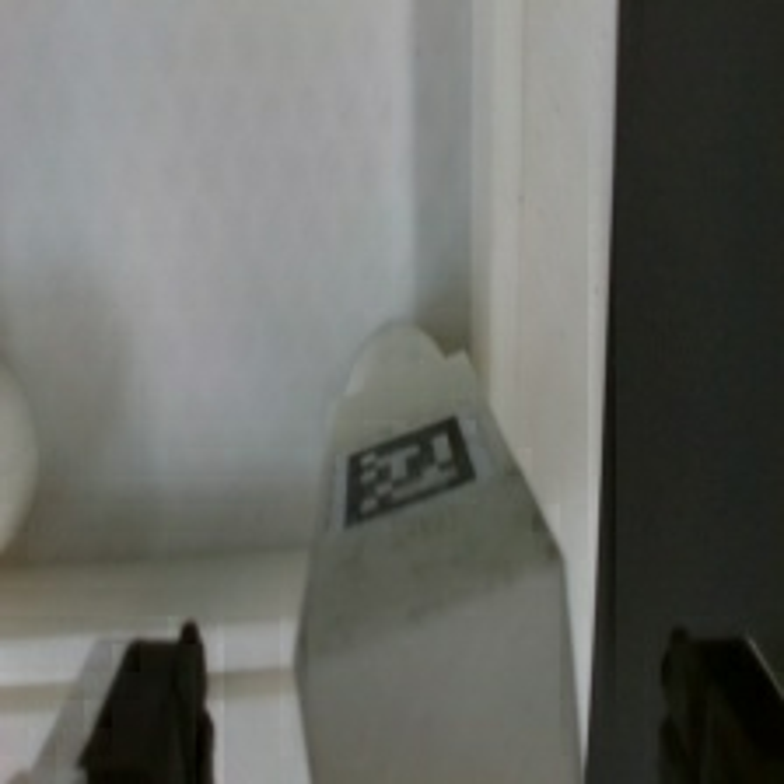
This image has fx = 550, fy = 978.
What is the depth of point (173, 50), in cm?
13.9
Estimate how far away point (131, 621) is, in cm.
13.9
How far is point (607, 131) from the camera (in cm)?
12.2
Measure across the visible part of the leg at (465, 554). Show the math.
Physical span ≈ 3.4 cm
Edges: (313, 554), (558, 554)
Span in the image = 558 - 313 = 245 px
